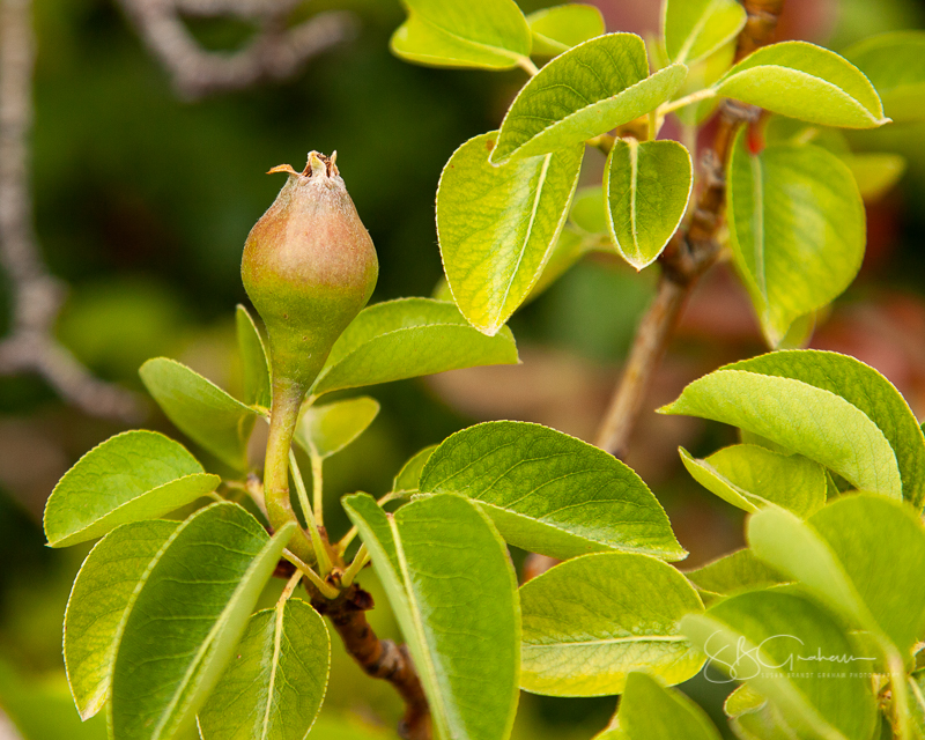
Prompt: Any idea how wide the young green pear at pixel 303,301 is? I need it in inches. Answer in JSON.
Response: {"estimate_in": 0.8}

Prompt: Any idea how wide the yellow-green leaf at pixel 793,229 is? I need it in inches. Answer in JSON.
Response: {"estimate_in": 1.1}

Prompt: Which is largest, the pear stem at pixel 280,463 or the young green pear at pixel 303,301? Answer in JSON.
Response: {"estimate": "young green pear"}

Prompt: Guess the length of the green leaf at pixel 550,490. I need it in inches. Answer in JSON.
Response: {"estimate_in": 1.7}

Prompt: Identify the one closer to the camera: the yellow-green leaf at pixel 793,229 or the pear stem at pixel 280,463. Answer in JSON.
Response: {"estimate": "pear stem"}

